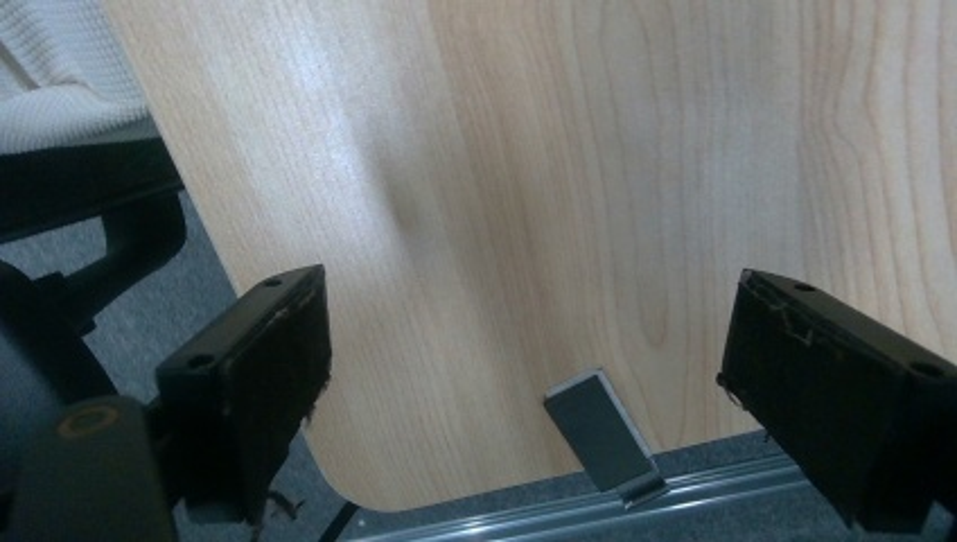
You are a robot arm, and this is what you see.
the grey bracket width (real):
0.8 in
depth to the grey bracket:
6.4 in
